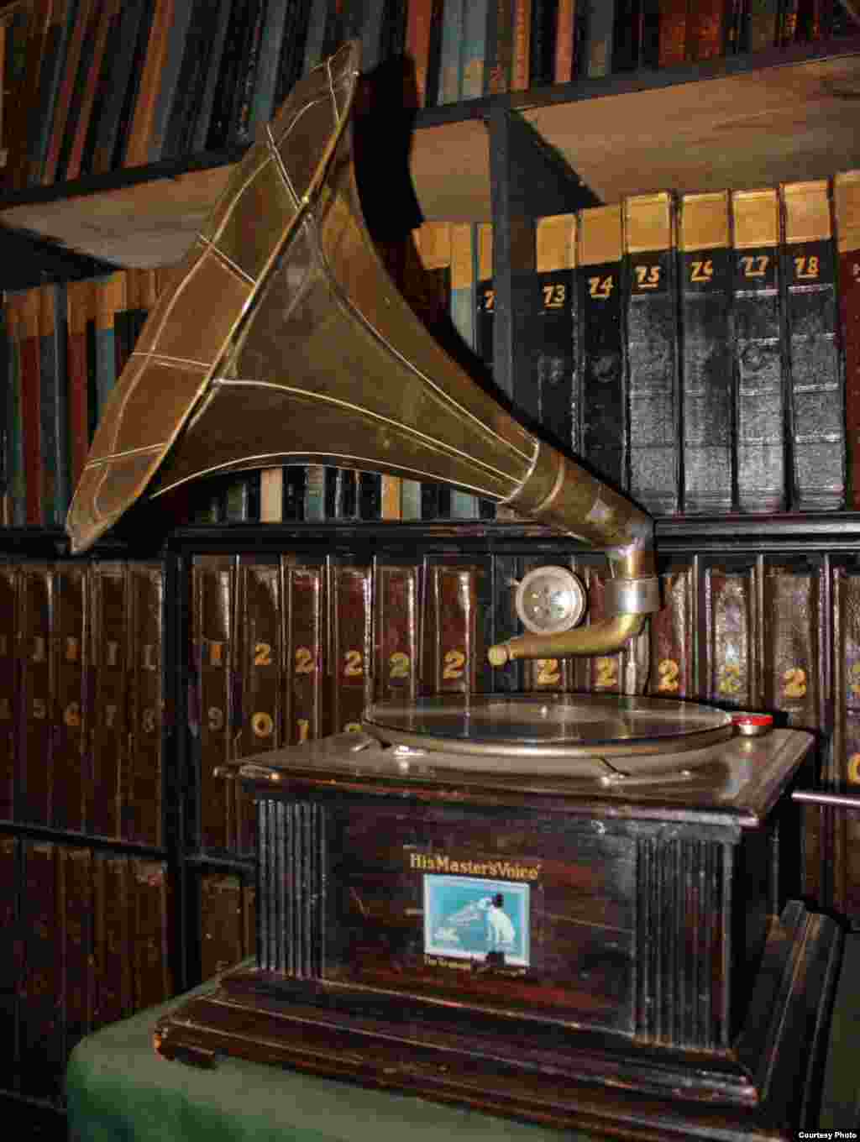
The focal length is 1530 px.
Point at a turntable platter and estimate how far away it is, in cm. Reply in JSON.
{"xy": [547, 725], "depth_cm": 120.6}
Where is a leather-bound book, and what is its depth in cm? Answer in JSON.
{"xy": [813, 348], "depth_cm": 137.4}
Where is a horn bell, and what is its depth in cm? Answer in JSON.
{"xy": [332, 371], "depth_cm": 118.2}
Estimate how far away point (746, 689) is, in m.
1.425
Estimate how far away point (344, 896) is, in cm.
115.3
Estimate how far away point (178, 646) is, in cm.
169.8
